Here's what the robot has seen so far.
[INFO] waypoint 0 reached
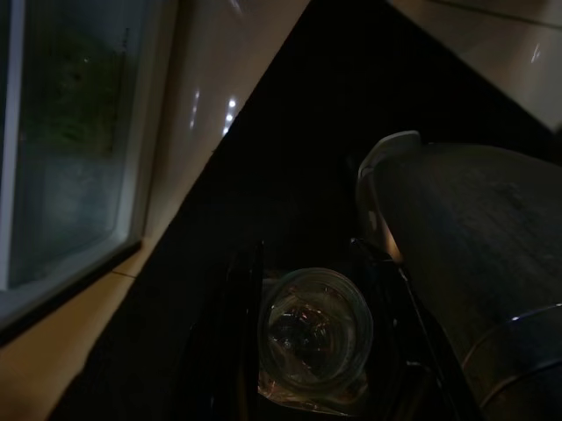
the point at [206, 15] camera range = 55.4 centimeters.
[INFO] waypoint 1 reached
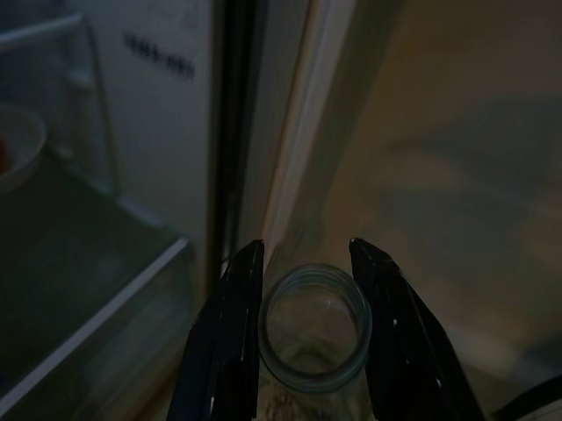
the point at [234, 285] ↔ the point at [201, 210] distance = 31.3 centimeters.
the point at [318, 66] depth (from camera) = 20.8 centimeters.
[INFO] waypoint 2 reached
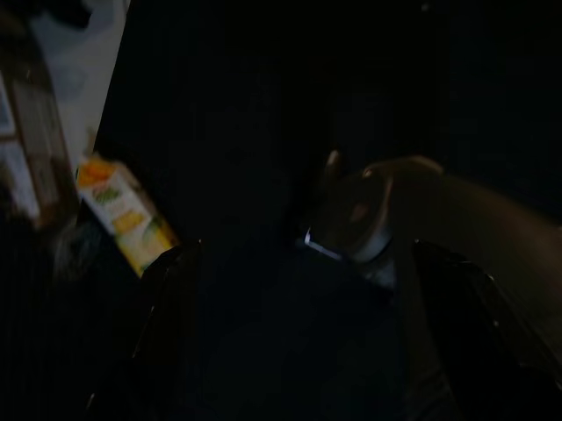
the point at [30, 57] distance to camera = 51.3 centimeters.
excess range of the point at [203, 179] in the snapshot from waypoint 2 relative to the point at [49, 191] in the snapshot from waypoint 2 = 9.7 centimeters.
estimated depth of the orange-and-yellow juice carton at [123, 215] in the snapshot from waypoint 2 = 51.2 centimeters.
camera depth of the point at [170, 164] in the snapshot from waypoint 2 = 57.4 centimeters.
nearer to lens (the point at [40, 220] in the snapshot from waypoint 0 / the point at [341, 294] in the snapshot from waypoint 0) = The point at [341, 294] in the snapshot from waypoint 0.
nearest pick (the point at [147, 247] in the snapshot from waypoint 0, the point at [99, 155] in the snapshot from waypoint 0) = The point at [99, 155] in the snapshot from waypoint 0.
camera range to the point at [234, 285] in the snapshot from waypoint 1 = 8.3 centimeters.
